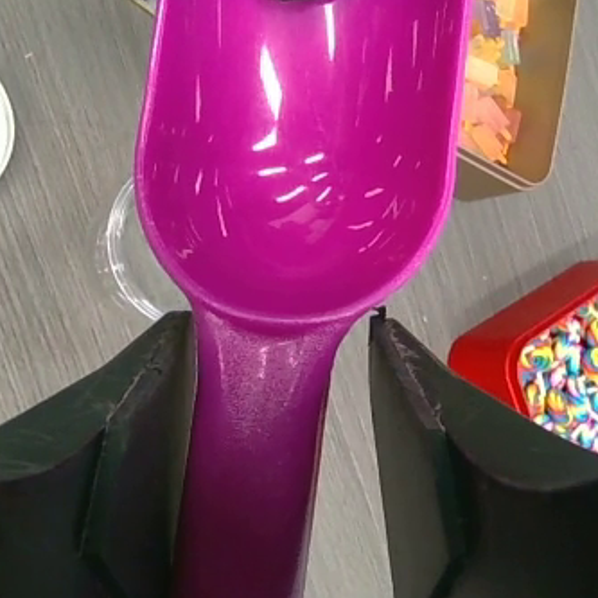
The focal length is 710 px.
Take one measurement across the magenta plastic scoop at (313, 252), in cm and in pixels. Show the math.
Actual size: about 4.8 cm
Edges: (148, 235), (419, 263)
Size in pixels = sqrt((419 - 148)^2 + (263 - 235)^2) = 272 px
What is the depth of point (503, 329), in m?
0.465
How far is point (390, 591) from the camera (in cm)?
43.6
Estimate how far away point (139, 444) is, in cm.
9.1
